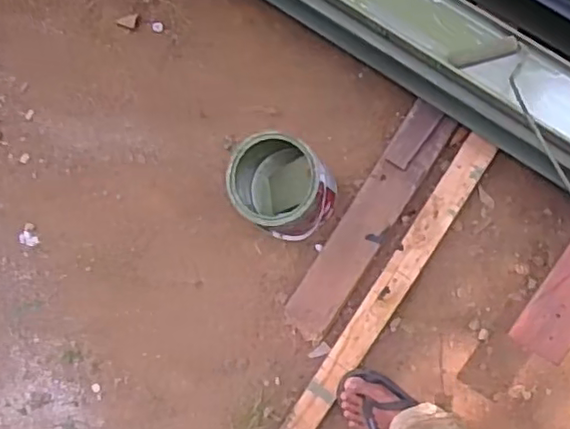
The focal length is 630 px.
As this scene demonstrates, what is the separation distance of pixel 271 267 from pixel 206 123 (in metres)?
0.33

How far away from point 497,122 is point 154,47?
2.481ft

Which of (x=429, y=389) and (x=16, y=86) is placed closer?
(x=429, y=389)

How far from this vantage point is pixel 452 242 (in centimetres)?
121.2

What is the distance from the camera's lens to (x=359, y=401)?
3.869 ft

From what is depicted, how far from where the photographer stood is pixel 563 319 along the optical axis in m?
0.95

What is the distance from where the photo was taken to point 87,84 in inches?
56.35

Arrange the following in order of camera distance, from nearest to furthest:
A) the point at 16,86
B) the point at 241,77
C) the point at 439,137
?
the point at 439,137, the point at 241,77, the point at 16,86

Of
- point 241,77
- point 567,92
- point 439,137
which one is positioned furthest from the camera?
point 241,77

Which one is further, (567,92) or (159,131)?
(159,131)

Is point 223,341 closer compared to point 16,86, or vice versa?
point 223,341

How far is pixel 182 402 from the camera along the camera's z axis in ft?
4.26

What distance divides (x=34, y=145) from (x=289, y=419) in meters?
0.82

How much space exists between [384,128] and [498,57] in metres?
0.33

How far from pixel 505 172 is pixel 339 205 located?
0.33 meters

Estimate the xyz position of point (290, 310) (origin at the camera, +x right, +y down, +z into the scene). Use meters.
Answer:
(0.011, 0.192, 1.250)

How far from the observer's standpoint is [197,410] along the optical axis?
129.3 cm

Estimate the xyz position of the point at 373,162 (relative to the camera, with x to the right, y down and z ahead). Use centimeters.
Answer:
(17.7, -10.4, 125.5)

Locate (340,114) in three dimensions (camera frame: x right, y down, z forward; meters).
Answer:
(0.114, -0.204, 1.285)

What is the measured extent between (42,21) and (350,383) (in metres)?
1.06

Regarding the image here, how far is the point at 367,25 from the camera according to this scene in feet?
3.44

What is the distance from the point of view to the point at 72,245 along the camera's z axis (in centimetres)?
139.0

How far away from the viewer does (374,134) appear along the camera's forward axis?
4.152ft
